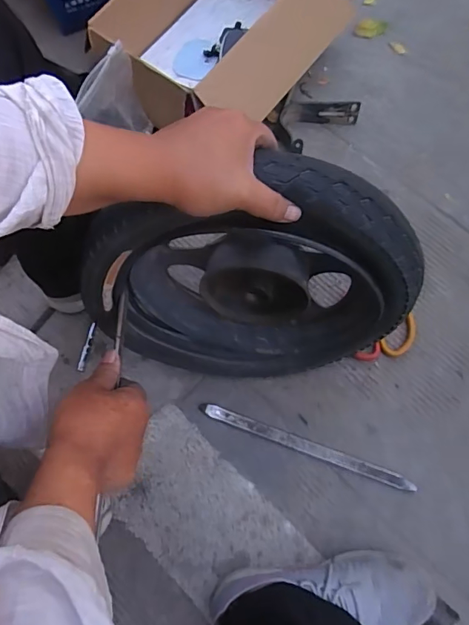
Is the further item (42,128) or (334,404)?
(334,404)

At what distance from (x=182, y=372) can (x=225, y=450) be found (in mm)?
123

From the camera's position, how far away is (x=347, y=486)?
0.610 meters

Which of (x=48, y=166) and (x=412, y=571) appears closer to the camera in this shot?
(x=48, y=166)

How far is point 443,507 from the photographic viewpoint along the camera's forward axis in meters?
0.598

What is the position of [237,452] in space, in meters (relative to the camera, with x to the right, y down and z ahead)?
(0.004, 0.187, 0.629)

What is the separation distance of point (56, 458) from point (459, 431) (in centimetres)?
51.6

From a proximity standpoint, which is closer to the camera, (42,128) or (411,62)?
(42,128)

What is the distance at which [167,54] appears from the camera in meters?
0.822

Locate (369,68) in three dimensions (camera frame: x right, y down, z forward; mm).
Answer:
(236, -426, 821)

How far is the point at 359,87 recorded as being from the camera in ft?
2.640

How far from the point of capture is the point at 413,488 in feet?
1.981

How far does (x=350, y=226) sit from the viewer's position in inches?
15.28

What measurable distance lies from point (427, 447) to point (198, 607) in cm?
35.4

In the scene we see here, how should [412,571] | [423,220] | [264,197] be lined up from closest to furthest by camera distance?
[264,197]
[412,571]
[423,220]

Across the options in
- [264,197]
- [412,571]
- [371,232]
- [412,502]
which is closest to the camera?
[264,197]

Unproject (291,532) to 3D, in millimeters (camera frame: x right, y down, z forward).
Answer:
(72, 279, 598)

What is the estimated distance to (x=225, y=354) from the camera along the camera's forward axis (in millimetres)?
611

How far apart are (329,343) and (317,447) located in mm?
147

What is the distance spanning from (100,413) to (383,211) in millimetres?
283

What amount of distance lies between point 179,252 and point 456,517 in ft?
1.562

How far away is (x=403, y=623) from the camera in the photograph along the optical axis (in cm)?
50.0

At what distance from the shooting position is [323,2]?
2.217 ft
